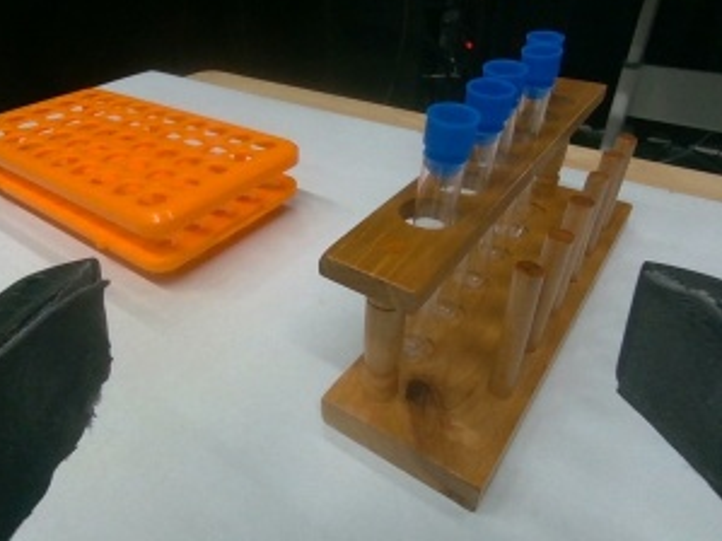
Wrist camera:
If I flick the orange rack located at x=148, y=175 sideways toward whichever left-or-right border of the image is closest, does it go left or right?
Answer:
Left.
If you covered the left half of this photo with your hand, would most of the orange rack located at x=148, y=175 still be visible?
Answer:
No.
